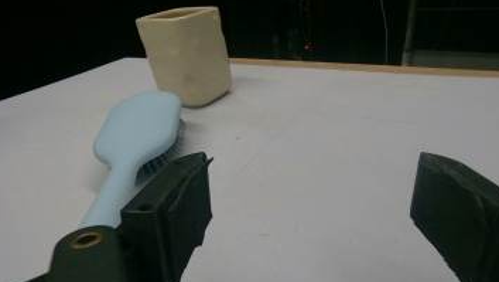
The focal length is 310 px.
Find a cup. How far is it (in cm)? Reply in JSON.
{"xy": [181, 37], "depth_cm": 34.2}
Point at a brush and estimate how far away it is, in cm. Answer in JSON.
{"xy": [140, 136], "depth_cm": 25.6}
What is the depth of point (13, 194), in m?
0.268
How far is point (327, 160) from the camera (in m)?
0.266
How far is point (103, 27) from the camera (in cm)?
93.4
